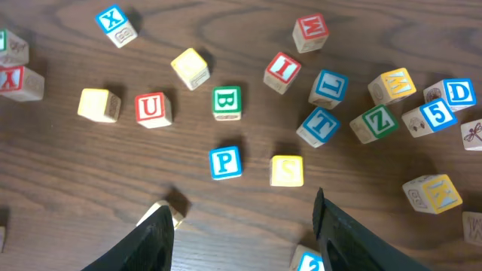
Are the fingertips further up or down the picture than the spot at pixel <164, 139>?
The fingertips are further down in the picture.

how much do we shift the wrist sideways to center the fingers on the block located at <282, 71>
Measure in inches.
In the left-right direction, the block located at <282, 71> is displaced from the claw by 1.8 inches right.

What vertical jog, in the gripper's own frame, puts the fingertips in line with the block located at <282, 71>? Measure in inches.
The TCP, moving up or down in gripper coordinates to center on the block located at <282, 71>, needs to go 0.9 inches up.

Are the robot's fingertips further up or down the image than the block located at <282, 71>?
The robot's fingertips are further down in the image.

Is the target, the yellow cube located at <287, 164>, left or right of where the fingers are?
To center on the yellow cube located at <287, 164>, the arm must translate right.

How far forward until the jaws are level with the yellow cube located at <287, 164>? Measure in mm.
To be level with the yellow cube located at <287, 164>, the gripper must still advance 140 millimetres.

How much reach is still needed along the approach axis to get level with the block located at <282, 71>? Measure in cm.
Depth-wise, along the approach, the block located at <282, 71> lies in front of the fingers by 20.2 centimetres.

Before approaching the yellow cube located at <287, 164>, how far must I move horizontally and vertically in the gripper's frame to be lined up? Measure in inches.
The alignment correction needed for the yellow cube located at <287, 164> in gripper coordinates is 1.9 inches right and 2.3 inches down.

